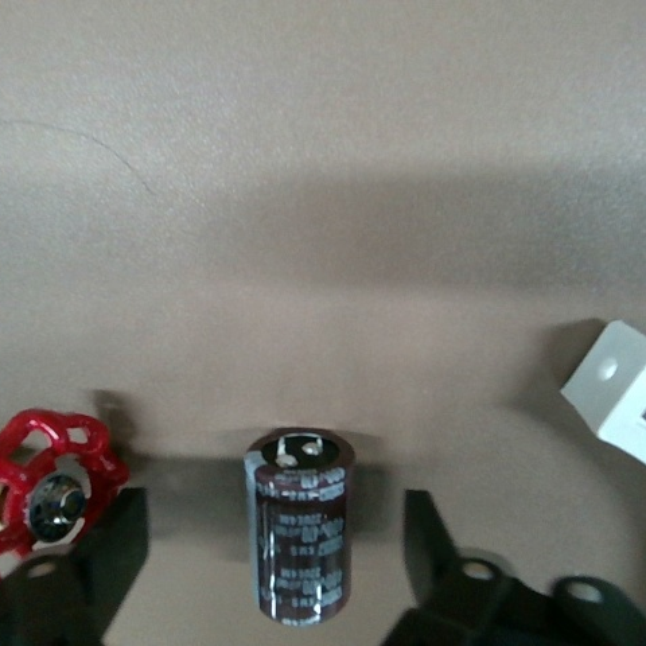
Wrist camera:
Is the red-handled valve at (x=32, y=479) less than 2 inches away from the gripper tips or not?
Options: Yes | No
No
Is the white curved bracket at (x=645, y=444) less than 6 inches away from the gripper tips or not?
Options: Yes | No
Yes
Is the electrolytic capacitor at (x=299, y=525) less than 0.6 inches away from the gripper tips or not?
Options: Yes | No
No
